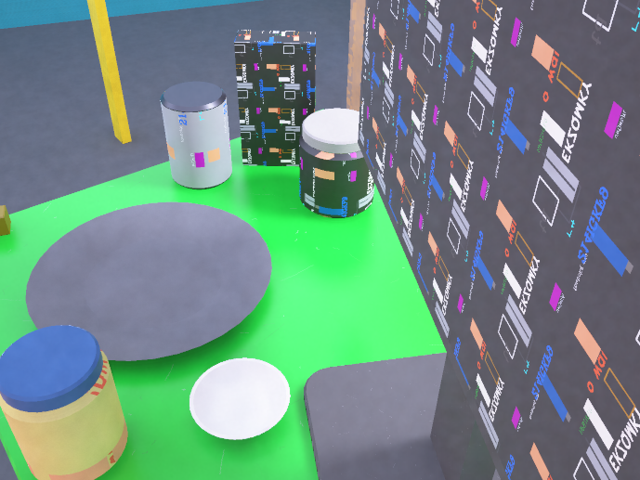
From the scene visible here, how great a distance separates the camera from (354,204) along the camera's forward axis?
2.366ft

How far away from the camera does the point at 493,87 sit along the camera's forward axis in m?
0.299

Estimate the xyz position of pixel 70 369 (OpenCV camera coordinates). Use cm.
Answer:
(-16.5, 8.6, 42.8)

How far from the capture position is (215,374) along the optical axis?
0.538 m

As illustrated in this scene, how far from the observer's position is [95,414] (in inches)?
17.35

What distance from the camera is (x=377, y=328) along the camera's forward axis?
0.600 metres

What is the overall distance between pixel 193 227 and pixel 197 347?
0.549ft

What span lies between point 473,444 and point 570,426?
16.4 cm

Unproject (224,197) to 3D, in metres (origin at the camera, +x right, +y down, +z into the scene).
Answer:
(-0.114, -0.051, 0.765)

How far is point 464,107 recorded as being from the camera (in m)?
0.337

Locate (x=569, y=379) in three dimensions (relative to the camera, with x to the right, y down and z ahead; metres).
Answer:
(0.100, 0.056, 0.255)

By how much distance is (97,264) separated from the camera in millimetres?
661

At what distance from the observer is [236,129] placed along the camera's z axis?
9.309ft

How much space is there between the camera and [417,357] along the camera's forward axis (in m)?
0.559

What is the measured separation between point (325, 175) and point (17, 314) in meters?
0.333

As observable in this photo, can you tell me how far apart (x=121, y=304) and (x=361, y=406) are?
0.254 m

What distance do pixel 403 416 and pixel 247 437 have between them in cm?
12.4

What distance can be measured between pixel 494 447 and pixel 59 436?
0.923 ft
